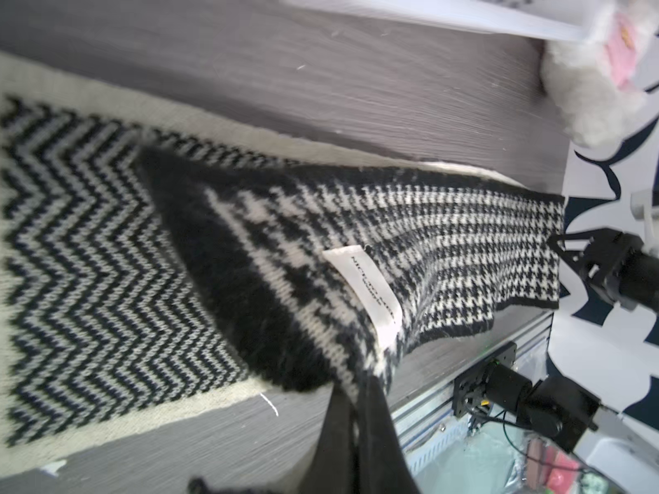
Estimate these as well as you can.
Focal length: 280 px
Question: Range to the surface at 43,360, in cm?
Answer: 16.3

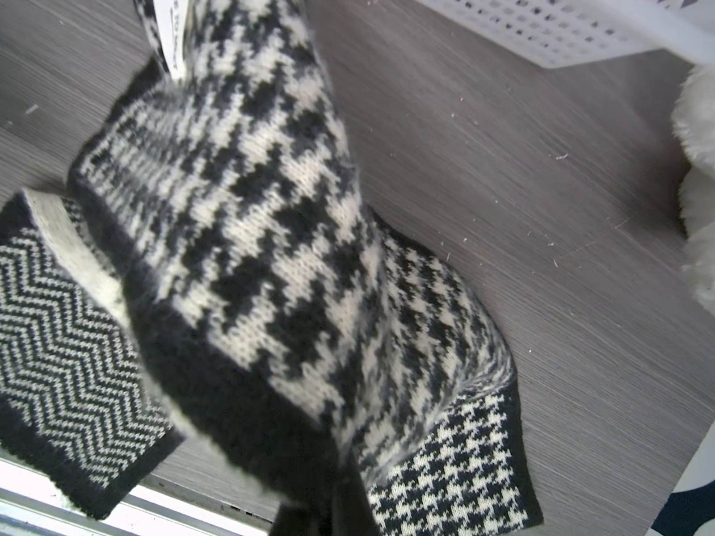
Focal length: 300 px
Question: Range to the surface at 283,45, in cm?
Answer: 9.8

